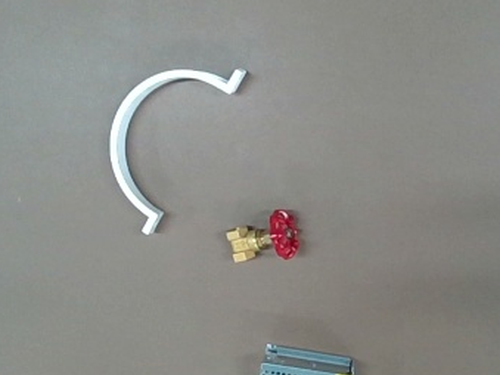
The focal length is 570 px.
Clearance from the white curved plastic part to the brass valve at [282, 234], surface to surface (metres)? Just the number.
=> 0.068
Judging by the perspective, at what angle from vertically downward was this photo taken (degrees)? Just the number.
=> 11
